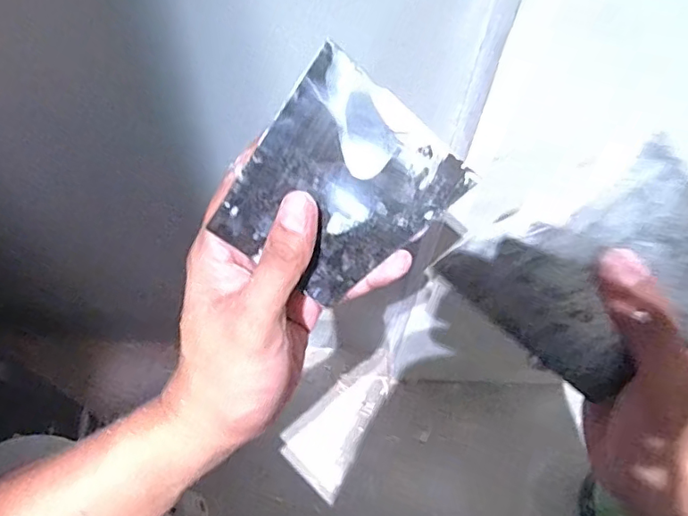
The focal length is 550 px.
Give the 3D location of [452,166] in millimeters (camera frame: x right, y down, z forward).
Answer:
(51, -43, 262)

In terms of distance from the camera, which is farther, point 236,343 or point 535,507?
point 535,507

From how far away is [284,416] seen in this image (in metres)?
0.856

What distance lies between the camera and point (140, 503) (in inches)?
10.51

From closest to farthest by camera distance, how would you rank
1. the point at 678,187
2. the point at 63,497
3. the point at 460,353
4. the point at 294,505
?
the point at 678,187
the point at 63,497
the point at 294,505
the point at 460,353

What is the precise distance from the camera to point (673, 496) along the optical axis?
0.239 meters

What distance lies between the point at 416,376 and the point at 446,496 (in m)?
0.181

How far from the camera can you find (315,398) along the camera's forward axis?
2.911ft

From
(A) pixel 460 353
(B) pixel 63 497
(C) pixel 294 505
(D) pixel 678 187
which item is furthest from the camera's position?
(A) pixel 460 353

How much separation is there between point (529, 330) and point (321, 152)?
0.131m

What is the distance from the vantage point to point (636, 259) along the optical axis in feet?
0.789

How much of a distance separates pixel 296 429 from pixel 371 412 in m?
0.121

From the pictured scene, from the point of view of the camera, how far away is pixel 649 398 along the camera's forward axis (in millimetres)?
238

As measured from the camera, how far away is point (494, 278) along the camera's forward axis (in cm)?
26.7

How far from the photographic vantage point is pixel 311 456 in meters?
0.829

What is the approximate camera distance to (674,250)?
0.245 meters

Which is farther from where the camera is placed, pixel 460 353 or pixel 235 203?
pixel 460 353

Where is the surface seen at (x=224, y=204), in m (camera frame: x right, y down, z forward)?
(-0.055, -0.024, 0.247)

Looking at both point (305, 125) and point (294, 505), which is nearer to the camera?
point (305, 125)

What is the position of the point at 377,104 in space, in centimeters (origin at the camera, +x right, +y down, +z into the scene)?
(1.4, -6.7, 24.0)

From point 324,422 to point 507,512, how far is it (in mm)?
293

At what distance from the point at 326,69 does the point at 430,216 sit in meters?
0.088

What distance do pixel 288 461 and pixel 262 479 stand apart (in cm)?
4.6
